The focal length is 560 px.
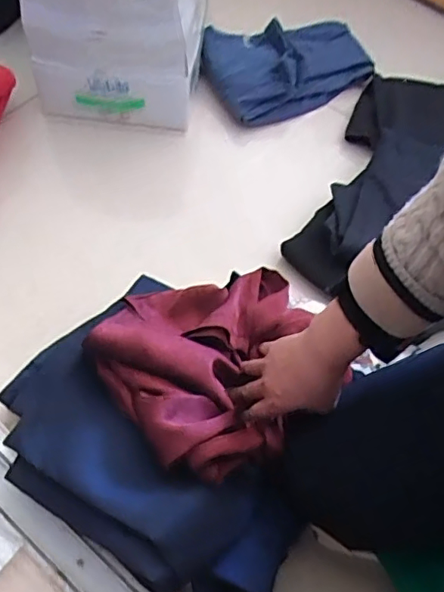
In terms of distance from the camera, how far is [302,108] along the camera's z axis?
108.2 cm

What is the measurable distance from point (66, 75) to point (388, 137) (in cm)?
54.9

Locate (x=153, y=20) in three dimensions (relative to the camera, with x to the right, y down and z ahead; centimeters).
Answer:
(-10.3, -39.8, 88.8)

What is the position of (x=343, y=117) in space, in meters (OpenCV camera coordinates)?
(0.225, -0.324, 1.104)

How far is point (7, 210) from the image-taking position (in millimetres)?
935

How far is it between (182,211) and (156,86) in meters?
0.211

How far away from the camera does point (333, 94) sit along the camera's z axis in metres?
1.109

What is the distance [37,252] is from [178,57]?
388 mm

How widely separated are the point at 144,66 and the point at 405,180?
18.15 inches

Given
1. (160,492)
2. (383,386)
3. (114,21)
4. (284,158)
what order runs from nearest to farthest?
(160,492) → (383,386) → (114,21) → (284,158)

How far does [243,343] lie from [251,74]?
606 millimetres

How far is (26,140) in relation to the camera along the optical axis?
38.63 inches

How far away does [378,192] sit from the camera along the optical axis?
0.940m

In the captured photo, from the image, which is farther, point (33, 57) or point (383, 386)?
point (33, 57)

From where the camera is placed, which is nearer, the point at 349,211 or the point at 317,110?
the point at 349,211

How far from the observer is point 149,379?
584 mm

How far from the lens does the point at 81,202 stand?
1004 millimetres

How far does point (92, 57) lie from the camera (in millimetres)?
948

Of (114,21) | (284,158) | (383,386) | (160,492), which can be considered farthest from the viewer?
(284,158)

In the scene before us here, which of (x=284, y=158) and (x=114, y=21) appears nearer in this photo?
(x=114, y=21)

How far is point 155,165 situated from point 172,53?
0.632 feet

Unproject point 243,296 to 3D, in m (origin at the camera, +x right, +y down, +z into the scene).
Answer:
(0.026, 0.005, 0.700)

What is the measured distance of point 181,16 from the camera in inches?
35.83
